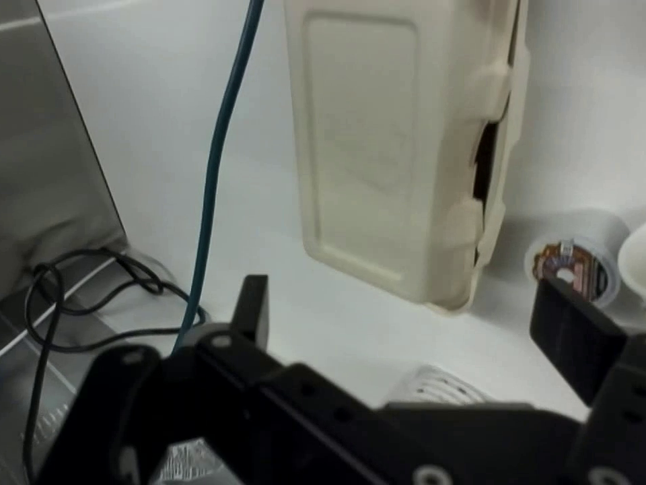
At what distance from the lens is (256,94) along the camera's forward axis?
17.82 inches

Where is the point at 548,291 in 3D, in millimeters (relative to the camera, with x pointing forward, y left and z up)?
(152, -68, -15)

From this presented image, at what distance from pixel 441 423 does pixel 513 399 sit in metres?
0.37

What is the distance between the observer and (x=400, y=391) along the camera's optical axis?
470 millimetres

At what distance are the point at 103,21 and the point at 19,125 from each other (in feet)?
0.74

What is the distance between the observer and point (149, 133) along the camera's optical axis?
0.62 metres

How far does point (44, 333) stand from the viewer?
768 millimetres

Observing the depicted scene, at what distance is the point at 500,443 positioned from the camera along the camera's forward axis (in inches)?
3.45

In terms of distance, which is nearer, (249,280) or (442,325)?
(249,280)

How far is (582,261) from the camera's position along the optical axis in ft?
1.01

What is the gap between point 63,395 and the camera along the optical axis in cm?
72.5

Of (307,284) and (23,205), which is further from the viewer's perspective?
(23,205)

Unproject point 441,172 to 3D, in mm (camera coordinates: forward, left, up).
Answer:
(270, -64, 38)

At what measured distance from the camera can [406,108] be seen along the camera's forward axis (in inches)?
10.34

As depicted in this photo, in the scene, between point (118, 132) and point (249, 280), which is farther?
point (118, 132)

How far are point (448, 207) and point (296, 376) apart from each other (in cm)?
20.9

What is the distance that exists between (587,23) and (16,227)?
2.484 ft
